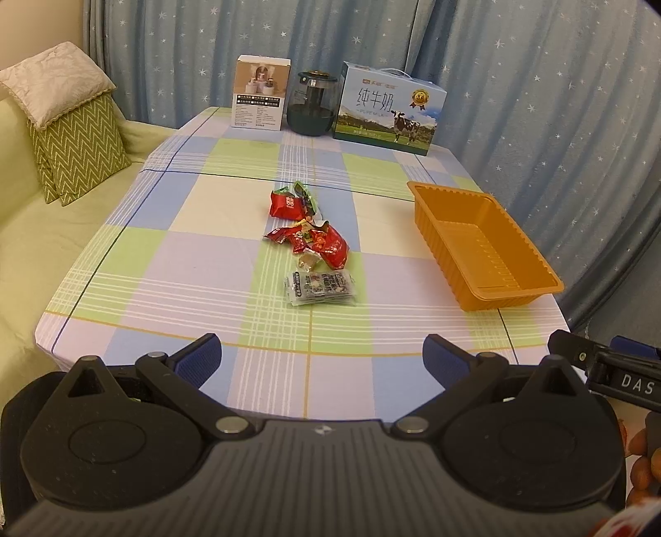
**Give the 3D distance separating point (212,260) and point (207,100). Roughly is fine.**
About 992 millimetres

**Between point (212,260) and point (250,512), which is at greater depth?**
Point (212,260)

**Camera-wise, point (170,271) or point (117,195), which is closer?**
Point (170,271)

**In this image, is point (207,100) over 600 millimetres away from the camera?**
Yes

